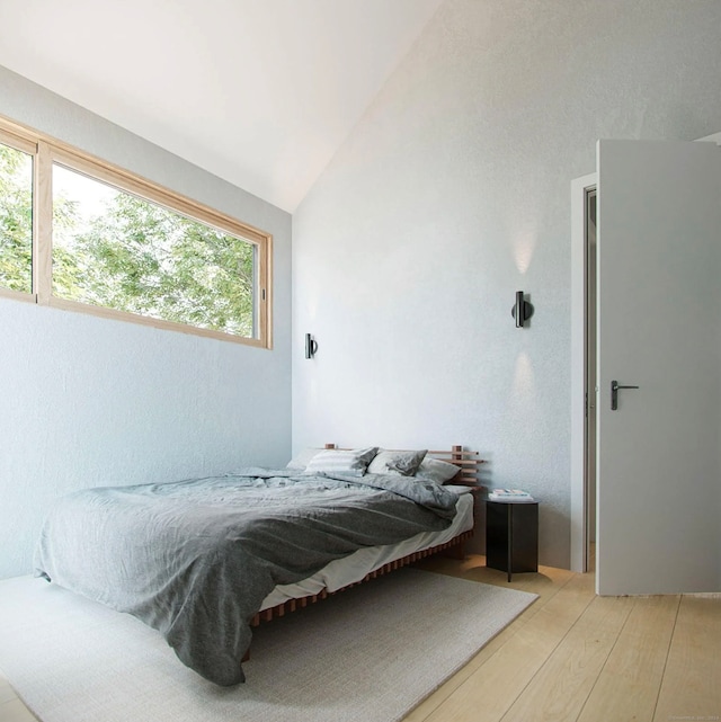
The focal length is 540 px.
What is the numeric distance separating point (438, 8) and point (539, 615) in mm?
4106

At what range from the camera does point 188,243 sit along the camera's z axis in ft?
13.8

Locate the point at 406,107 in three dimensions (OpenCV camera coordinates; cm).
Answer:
(36, -198, 425)

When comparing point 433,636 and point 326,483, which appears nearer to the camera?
point 433,636

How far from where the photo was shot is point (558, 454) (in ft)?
10.9

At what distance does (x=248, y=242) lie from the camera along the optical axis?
4.73m

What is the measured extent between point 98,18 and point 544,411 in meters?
3.46

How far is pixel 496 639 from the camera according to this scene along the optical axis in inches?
87.6

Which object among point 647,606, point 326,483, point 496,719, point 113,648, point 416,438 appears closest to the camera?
point 496,719

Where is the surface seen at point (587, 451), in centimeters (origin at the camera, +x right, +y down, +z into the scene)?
(136, 54, 326)

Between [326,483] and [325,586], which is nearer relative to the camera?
[325,586]

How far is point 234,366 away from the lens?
4.41 m

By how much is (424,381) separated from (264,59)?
2.52m

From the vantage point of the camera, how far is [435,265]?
157 inches

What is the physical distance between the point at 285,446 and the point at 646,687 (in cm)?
344

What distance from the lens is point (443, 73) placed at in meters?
4.03

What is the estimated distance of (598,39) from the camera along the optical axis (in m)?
3.31

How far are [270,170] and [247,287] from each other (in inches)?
39.5

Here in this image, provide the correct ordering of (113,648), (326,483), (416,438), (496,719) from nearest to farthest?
(496,719) → (113,648) → (326,483) → (416,438)

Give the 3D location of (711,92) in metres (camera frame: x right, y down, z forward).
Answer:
(1.90, -1.45, 2.95)

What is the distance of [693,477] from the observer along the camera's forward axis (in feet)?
9.00

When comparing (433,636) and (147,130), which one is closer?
(433,636)

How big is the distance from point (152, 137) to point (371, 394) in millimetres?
2458
